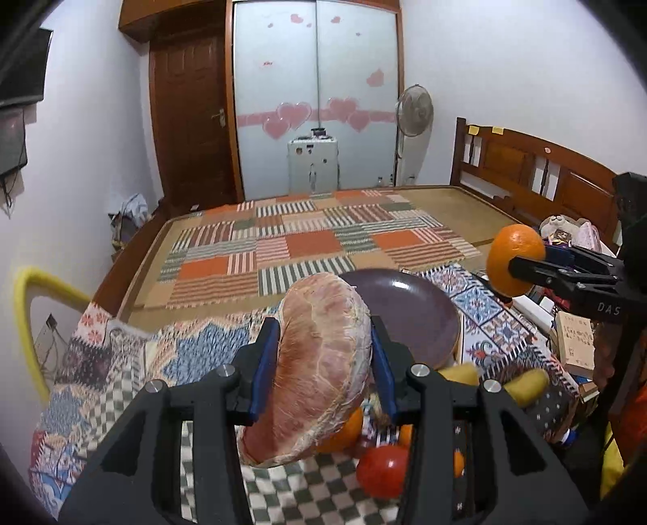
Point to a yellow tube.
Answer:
[24, 323]

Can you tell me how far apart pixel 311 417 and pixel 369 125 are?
231.2 cm

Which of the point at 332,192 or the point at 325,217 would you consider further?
the point at 332,192

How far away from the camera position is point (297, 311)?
4.73 inches

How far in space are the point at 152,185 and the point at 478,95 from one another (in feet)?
10.040

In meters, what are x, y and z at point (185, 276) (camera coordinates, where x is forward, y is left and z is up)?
(0.724, 0.454, -0.052)

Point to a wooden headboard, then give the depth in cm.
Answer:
(526, 162), 94.5 cm

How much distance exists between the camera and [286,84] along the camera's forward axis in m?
1.632

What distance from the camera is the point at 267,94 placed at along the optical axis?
64.59 inches

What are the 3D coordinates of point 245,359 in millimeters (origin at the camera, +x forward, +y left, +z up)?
(84, 30, -37)

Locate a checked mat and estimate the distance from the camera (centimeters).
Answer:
(307, 242), 87.9 centimeters

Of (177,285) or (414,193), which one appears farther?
(414,193)

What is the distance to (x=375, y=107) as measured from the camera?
189.2 cm

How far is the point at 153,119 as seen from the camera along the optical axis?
1810 mm

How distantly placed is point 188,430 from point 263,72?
7.158 ft

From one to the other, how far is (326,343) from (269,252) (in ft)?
2.501

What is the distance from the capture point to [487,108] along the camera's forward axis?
1.099 meters

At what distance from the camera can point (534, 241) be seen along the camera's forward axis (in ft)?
0.499

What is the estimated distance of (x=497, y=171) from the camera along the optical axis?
3.853ft

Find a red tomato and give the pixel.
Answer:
(382, 471)

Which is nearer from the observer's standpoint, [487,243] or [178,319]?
[178,319]

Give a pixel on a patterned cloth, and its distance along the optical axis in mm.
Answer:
(121, 364), 239 mm

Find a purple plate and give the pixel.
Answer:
[409, 307]
